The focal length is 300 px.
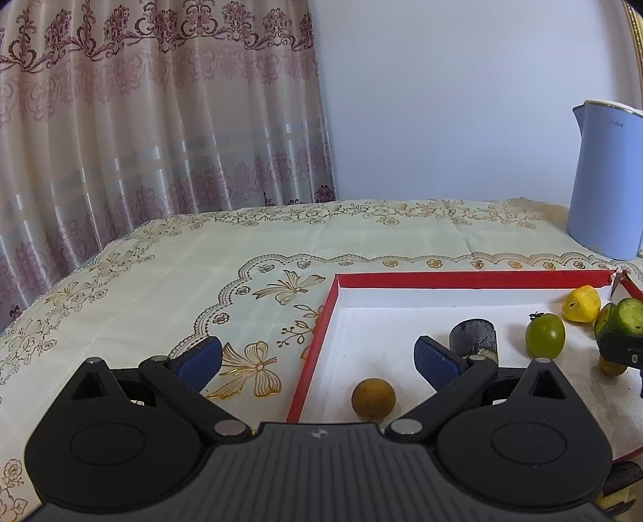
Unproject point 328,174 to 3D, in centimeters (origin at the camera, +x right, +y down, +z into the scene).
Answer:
(4.0, -40.2, 127.5)

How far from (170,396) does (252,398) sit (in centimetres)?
13.6

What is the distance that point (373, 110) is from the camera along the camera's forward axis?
105.3cm

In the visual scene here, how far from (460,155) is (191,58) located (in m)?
0.976

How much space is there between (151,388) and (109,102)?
881mm

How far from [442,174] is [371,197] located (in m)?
0.319

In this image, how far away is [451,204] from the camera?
51.4 cm

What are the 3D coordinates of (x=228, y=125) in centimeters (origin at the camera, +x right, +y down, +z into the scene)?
(-29.1, -45.3, 85.9)

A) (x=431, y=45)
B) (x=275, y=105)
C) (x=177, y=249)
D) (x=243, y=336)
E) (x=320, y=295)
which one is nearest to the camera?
(x=243, y=336)

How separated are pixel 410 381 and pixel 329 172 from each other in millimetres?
1188

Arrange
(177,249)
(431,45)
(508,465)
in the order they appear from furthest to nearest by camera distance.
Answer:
(431,45), (177,249), (508,465)

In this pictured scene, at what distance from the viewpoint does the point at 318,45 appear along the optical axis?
1.007 m

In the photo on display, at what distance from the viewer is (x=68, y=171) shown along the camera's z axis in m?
0.520

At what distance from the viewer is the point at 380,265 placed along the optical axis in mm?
339

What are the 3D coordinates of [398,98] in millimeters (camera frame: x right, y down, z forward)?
(298, -634, 980)

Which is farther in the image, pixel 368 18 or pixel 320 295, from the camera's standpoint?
pixel 368 18

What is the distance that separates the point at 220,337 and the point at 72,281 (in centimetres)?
38.0

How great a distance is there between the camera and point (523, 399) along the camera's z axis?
60 mm

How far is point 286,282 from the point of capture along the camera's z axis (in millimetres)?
330

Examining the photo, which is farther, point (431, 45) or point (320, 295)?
point (431, 45)

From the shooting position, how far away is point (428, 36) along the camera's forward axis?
2.595ft

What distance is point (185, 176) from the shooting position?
0.839m

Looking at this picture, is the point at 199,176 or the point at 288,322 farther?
the point at 199,176
